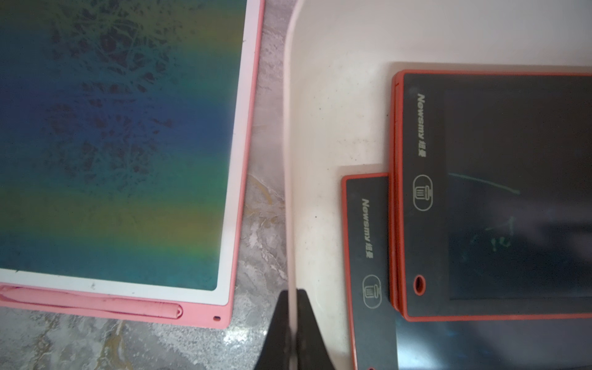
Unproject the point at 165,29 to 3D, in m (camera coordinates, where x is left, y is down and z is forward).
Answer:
(0.088, -0.097, 0.141)

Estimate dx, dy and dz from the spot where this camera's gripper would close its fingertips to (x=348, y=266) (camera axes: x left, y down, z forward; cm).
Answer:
(-3.6, 0.3, 4.3)

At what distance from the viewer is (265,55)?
0.147 meters

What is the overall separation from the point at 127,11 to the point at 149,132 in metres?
0.078

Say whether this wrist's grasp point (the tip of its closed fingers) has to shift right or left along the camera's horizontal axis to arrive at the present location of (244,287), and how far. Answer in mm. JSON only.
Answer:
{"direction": "left", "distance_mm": 35}

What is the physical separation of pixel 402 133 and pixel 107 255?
20.9 centimetres

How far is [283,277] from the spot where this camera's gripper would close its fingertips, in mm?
54

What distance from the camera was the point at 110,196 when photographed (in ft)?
0.460

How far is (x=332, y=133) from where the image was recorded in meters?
0.145

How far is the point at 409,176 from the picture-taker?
131 mm

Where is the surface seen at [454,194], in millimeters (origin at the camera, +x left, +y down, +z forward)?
(-103, 7, 132)

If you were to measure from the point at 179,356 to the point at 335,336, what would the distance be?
111 millimetres

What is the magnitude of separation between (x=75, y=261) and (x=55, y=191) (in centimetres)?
4.6

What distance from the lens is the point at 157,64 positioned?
5.56 inches

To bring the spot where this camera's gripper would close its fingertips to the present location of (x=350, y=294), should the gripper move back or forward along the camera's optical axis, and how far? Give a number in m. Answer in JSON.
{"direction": "forward", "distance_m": 0.042}

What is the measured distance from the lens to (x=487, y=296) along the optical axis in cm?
13.0

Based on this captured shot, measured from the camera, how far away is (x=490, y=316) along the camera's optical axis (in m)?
0.129

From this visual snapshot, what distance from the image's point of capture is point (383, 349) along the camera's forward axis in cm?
13.6

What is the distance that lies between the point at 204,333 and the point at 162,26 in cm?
20.1

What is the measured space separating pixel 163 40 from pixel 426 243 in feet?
0.701

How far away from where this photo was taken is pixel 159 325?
5.76 inches

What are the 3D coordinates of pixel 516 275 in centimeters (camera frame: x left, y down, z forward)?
(-14.2, 5.6, 13.1)
